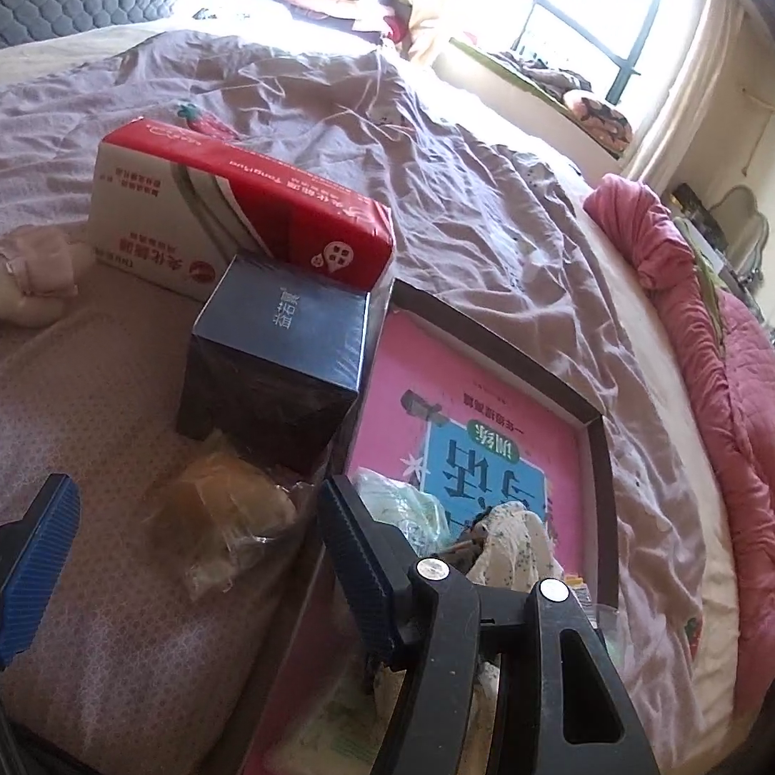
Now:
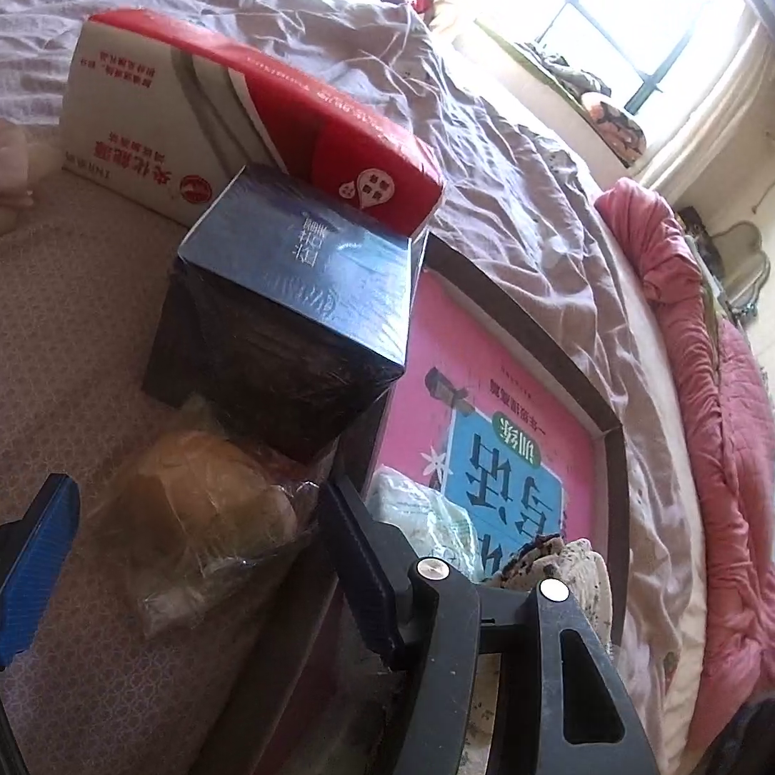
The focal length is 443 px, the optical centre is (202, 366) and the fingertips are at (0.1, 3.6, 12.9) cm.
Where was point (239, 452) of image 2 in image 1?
[249, 465]
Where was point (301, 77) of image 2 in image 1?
[274, 169]
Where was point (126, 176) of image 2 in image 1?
[146, 265]
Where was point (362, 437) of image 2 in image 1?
[341, 448]
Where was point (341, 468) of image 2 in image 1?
[333, 475]
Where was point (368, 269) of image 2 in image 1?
[334, 323]
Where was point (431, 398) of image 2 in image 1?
[407, 415]
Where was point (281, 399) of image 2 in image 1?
[277, 426]
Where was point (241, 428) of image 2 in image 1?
[250, 450]
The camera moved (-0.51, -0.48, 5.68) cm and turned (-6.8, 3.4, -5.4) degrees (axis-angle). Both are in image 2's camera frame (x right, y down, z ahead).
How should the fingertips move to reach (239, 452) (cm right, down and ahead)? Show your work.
Same point in image 1: (249, 465)
Lens distortion: small
Without the rotation = (249, 465) rotated by (6.8, -3.4, 5.4) degrees = (215, 413)
Shift in y = 413 - 452 = -39 px
Pixels from centre = 413 - 366 = 47 px
Depth = (focal length * move down - pixels from centre * move ahead) / shift = (443 * (-0.48) - 47 * 5.68) / (-39) = (-212.64 - 266.96) / (-39) = -479.6 / (-39) = 12.3 cm
Right of the camera = (x - centre x) * depth / focal length = (239 - 202) * 12.3 / 443 = 1.0 cm
Down from the camera = (y - centre y) * depth / focal length = (452 - 366) * 12.3 / 443 = 2.4 cm
Offset = (right, down, depth) - fingertips = (1.0, 2.4, 12.3) - (0.1, 3.6, 12.9) = (0.9, -1.2, -0.6) cm
Between the fingers? maybe
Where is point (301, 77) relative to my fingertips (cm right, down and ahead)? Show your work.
Same point in image 1: (274, 169)
Lens distortion: too large to triangulate
Estimated depth ≈ 16.9 cm
Right of the camera ≈ 4.6 cm
Down from the camera ≈ -13.4 cm
Offset = (right, down, depth) - fingertips = (4.6, -13.4, 16.9) - (0.1, 3.6, 12.9) = (4.5, -17.0, 4.0) cm
Between the fingers? no
